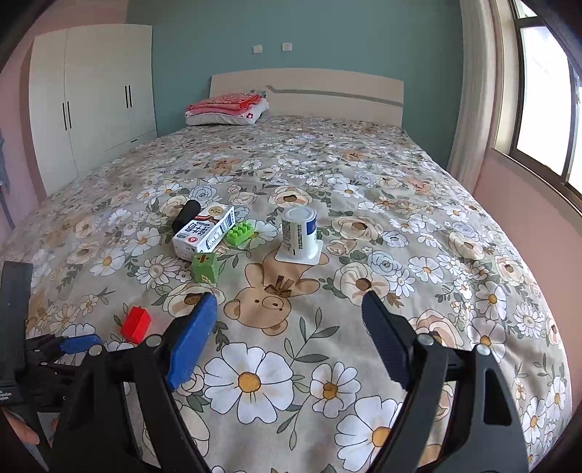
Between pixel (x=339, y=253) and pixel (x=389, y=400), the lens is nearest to pixel (x=389, y=400).
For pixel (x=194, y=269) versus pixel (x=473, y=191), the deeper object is pixel (x=473, y=191).
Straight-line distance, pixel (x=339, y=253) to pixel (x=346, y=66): 75.5 inches.
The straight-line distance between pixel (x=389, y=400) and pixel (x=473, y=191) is 71.4 inches.
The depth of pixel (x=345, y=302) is 9.8 inches.
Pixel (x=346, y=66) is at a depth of 56.9 inches.
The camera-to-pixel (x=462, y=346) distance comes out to 7.4 inches.
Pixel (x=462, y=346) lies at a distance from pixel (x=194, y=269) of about 14.1 inches.
